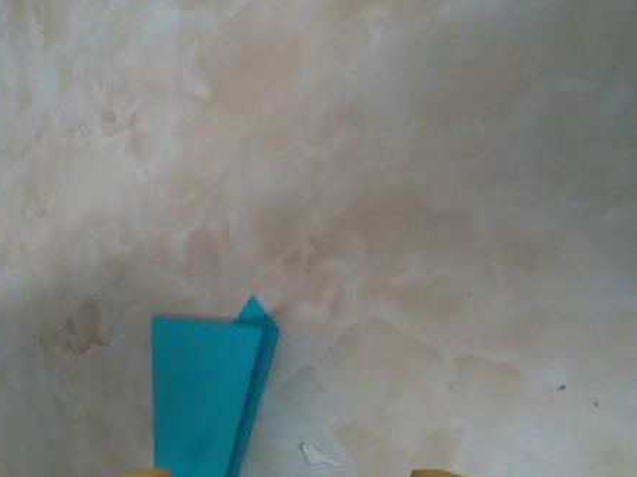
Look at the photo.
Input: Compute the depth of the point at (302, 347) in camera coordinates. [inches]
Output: 7.7 in
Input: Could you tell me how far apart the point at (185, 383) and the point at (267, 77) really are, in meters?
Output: 0.128 m
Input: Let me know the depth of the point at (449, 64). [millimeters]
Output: 164 mm
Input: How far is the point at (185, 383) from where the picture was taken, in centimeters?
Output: 23.6 cm
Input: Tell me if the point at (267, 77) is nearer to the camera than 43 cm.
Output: Yes
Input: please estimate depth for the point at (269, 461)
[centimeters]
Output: 20.6 cm
